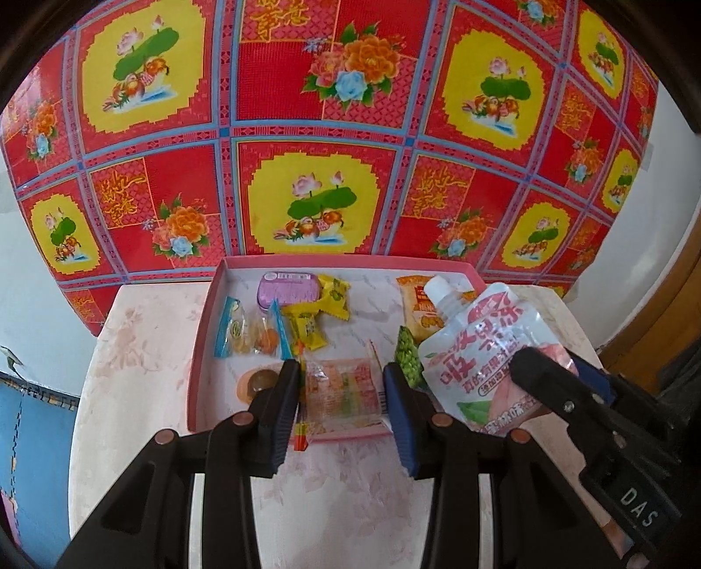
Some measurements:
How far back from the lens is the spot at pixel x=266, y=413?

Roughly 8.0 centimeters.

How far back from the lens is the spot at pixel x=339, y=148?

Roughly 18.8 centimeters.

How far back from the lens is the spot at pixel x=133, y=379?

Roughly 17.3 centimeters.

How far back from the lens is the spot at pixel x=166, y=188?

Roughly 18.0 centimeters.

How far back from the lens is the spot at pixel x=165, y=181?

Roughly 17.6 centimeters.

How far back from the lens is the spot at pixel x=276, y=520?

Roughly 12.9 centimeters.

